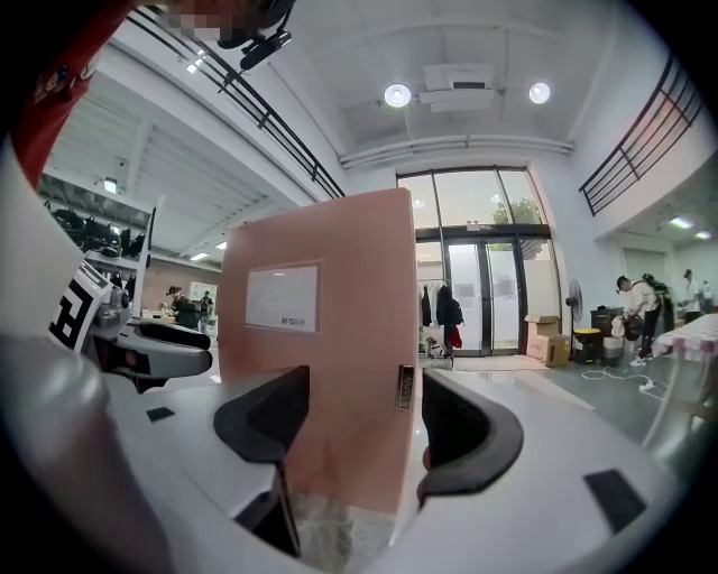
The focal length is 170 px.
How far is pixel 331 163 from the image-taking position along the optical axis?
3.446 metres

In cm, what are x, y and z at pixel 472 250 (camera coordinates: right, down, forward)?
(227.1, -72.1, 311.2)

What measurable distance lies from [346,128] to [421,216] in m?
3.110

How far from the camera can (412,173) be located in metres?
3.832

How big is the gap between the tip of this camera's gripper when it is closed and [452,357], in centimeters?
313.4

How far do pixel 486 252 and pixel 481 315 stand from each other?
127.9 cm

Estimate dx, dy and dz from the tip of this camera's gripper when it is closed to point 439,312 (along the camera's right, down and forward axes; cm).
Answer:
(128.1, 39.5, 256.6)

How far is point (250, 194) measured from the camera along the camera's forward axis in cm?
211.5

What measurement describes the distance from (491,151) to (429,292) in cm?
375.2

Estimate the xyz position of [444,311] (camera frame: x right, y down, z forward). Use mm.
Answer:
(1373, 431, 2664)

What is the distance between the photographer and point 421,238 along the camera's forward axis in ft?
11.403

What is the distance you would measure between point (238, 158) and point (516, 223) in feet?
15.688

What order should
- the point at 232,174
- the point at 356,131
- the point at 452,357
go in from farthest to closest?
the point at 356,131 > the point at 452,357 > the point at 232,174

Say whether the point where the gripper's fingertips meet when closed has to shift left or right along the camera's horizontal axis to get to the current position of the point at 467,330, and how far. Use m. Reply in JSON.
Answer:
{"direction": "right", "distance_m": 2.047}

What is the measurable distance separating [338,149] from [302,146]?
1.646 meters

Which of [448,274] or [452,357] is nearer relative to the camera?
[452,357]

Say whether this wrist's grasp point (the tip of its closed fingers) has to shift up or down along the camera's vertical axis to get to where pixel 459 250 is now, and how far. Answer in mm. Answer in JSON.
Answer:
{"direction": "up", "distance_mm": 779}

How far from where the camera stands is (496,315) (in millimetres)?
2765

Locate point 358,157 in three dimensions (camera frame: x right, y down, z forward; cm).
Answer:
(-10.9, -322.4, 367.9)

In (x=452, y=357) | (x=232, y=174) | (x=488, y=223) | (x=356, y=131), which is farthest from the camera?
(x=356, y=131)

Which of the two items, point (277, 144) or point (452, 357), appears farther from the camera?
point (452, 357)

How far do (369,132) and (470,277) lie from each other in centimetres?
444.5

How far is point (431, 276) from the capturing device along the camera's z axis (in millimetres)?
3315

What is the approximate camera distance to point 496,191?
3.042 m

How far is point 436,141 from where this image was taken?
117.73 inches

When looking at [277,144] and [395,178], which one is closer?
[277,144]

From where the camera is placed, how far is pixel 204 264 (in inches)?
165.86
